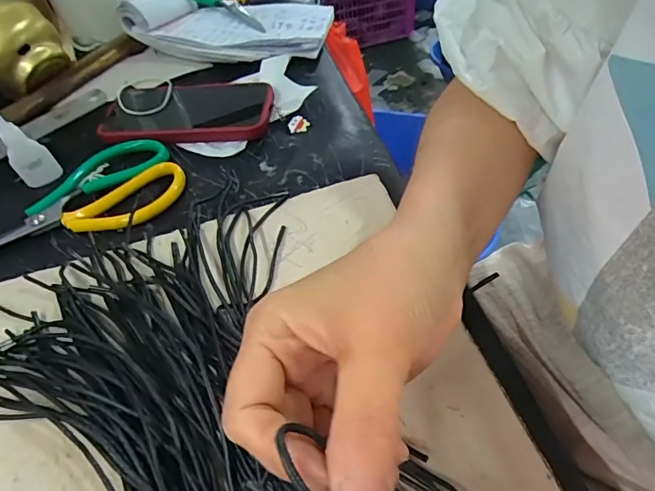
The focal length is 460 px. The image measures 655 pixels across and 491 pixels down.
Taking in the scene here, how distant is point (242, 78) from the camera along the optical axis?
52.1 cm

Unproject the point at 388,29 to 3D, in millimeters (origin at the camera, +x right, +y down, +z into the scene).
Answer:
(302, -1063, 2286)

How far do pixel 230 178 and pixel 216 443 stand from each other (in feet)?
0.815

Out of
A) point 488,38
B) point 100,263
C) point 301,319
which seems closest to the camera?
point 301,319

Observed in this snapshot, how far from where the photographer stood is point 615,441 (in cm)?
29.8

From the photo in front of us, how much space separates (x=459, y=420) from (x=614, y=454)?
0.496ft

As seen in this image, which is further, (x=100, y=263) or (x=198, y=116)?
(x=198, y=116)

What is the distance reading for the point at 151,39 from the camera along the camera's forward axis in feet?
1.792

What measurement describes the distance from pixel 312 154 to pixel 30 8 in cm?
33.1

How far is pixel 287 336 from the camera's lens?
0.167 m

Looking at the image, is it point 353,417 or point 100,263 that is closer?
point 353,417

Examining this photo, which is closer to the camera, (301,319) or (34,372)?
(301,319)

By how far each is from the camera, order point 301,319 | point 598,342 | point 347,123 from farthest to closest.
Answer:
1. point 347,123
2. point 598,342
3. point 301,319

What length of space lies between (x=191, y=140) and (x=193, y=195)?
75 mm

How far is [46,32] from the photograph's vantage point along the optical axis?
50.2 centimetres

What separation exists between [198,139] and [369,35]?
6.869 ft

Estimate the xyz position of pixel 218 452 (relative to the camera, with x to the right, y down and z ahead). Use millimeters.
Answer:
(-55, 105, 233)

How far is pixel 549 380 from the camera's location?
337mm

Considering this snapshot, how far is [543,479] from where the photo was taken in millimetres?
215

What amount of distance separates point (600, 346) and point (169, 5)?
0.623 metres

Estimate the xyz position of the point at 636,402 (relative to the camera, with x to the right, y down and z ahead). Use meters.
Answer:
(0.173, 0.088, 0.245)

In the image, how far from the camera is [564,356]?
33.4cm

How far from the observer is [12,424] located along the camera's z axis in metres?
0.264
